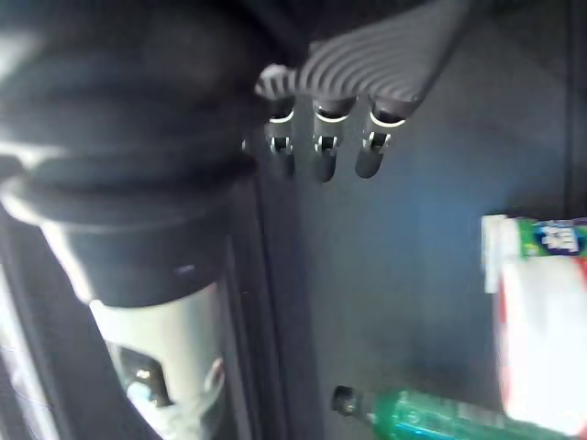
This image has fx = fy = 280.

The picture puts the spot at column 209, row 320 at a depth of 0.070m.
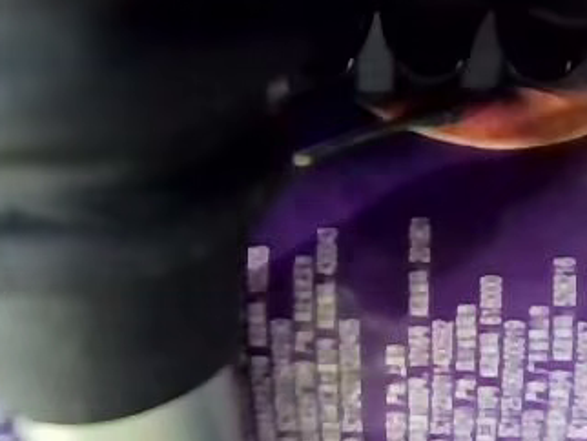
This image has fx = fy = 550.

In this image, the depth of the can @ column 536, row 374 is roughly 0.071m.
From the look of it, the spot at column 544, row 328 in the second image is 0.070m from the camera.
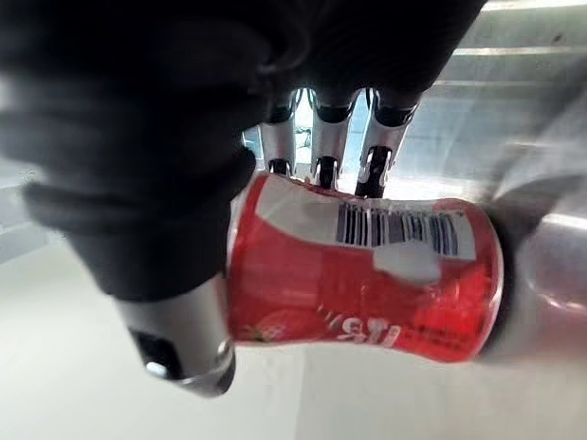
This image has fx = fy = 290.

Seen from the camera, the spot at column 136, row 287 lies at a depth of 0.059m.
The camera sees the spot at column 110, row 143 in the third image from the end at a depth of 0.043m.
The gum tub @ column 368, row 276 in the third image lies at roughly 0.087m from the camera.
